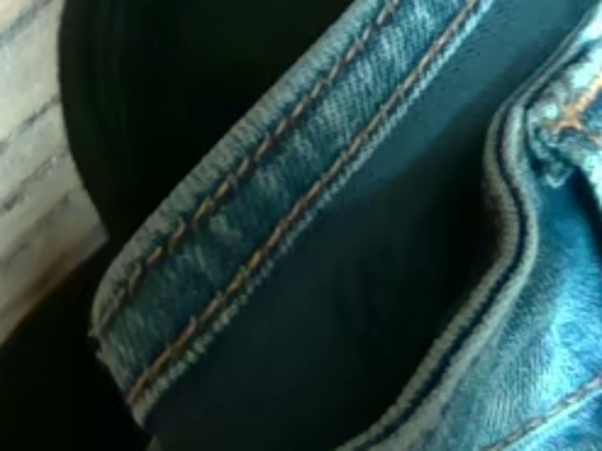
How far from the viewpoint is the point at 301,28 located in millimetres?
113

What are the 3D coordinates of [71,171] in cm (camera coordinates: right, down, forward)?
(-3.2, -0.7, 11.2)

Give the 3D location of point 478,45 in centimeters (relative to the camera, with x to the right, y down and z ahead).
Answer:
(2.5, -2.5, 11.4)

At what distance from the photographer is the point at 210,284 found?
10.3cm

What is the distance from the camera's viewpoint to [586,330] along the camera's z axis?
0.397 feet

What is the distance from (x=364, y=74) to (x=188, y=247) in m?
0.033

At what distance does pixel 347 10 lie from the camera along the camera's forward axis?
10.9 cm

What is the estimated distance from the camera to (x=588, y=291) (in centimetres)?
12.1

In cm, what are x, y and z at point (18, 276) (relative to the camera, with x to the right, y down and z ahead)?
(-4.0, 0.7, 11.0)

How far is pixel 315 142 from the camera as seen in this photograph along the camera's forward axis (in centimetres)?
10.6

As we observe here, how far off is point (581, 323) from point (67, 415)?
77 millimetres

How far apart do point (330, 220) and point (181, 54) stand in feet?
0.102

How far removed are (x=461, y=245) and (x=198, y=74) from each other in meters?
0.044

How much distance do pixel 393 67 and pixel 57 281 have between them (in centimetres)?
5.5

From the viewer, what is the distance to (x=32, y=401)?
0.106m

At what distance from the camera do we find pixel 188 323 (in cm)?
10.2

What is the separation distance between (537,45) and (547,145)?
0.015 metres

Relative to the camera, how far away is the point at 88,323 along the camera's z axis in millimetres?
108
